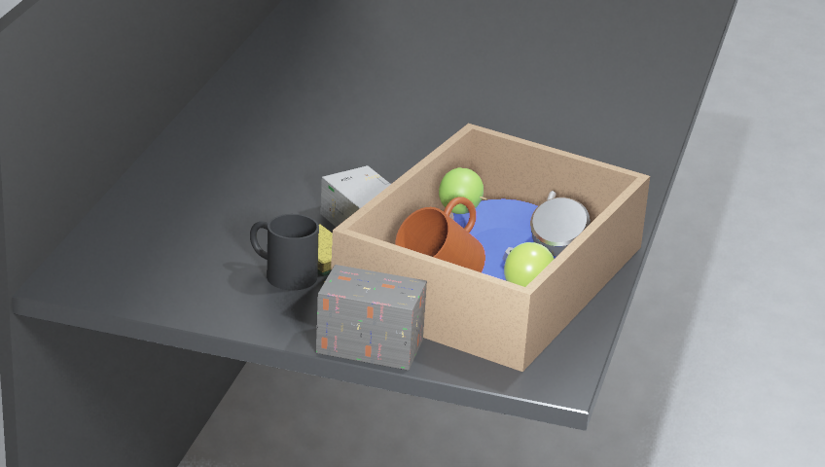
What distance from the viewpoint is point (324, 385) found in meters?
3.747

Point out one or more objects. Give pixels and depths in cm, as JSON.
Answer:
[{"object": "can", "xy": [558, 223], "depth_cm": 272.4}]

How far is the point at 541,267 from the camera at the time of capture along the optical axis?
8.631ft

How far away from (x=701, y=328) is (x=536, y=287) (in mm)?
1573

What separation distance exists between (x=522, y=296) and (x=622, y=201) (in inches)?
11.95

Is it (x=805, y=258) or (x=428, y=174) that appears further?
(x=805, y=258)

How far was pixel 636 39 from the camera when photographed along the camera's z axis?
3530 mm

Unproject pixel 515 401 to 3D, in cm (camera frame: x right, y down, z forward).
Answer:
(13.4, 21.9, 249.4)

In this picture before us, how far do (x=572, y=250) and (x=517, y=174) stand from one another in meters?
0.326

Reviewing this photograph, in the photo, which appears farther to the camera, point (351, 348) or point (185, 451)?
point (185, 451)

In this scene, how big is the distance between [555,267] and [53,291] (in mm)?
699

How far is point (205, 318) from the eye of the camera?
8.590ft

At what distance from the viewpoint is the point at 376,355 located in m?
2.535

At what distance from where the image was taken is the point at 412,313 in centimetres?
249.0

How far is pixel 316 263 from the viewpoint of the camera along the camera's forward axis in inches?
106.42

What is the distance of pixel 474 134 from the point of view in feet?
9.522

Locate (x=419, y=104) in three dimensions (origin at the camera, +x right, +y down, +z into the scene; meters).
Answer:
(0.012, -0.218, 3.240)

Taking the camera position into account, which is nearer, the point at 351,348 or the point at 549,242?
the point at 351,348
